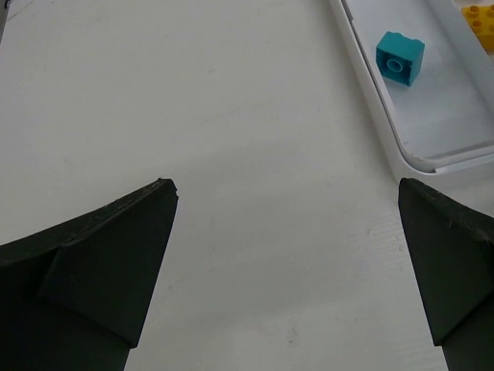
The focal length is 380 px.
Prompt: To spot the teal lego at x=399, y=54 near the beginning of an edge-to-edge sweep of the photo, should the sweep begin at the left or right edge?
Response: right

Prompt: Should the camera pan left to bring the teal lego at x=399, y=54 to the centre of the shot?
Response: no

